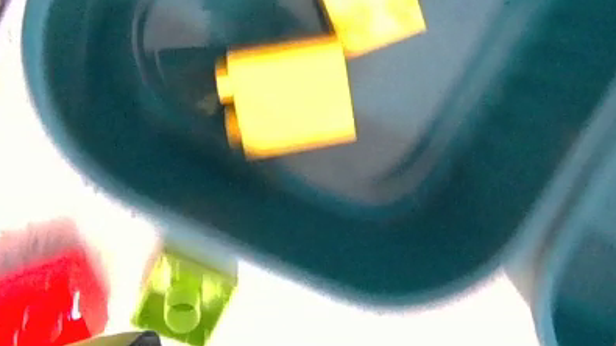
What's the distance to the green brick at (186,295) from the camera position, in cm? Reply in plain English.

The distance between the lens and the green brick at (186,295) is 22.5 cm.

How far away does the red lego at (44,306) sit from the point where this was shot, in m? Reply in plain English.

In camera coordinates, the red lego at (44,306) has a depth of 0.212 m.

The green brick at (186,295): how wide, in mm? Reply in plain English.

The real-world width of the green brick at (186,295) is close to 30 mm.

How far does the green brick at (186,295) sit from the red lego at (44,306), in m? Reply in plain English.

The direct distance between the red lego at (44,306) and the green brick at (186,295) works out to 0.048 m.

